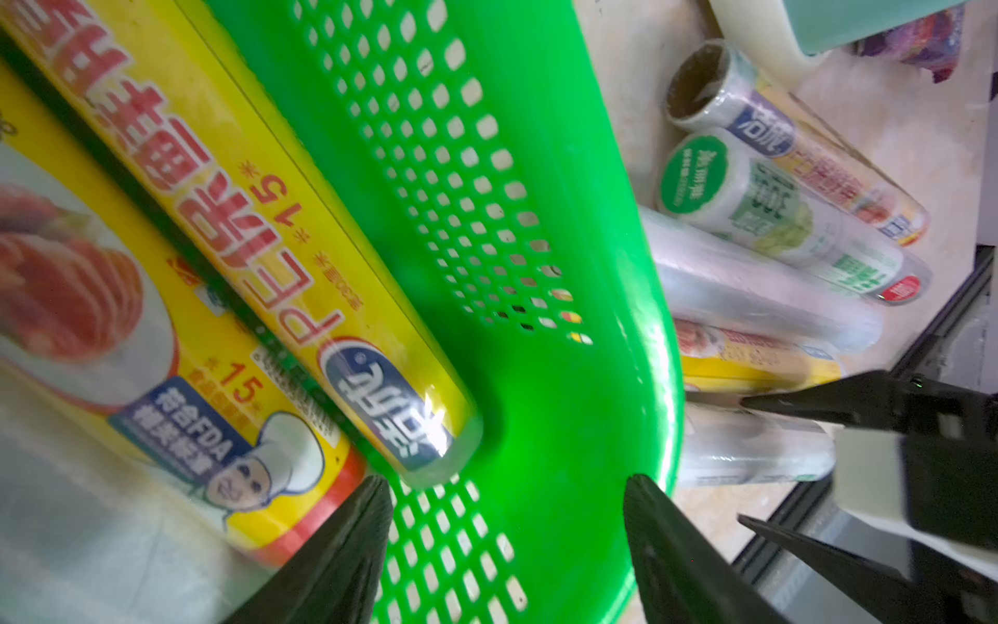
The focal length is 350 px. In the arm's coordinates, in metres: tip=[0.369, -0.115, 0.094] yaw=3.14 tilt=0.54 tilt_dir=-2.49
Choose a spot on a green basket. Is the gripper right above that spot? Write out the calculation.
Green basket: pixel (442, 105)
Where the gripper would land: (462, 435)
Offset right in the image ~ -0.009 m
Offset up in the image ~ 0.097 m
Image right, in the arm's axes = (cos(yaw), sin(yaw)) = (cos(3.14), sin(3.14)) = (-1.000, 0.002)
Image up, in the arm's axes = (-sin(yaw), cos(yaw)) = (-0.002, -1.000)
Move = offset right * image right + offset up * image up = -0.009 * (-1.000, 0.002) + 0.097 * (-0.002, -1.000) = (0.009, -0.097) m
New position = tip + move = (0.369, -0.115) + (0.009, -0.097) = (0.378, -0.212) m
Length of the move = sqrt(0.009**2 + (-0.097)**2) = 0.097 m
Lined up (within 0.02 m)? 0.097 >= 0.02, so no
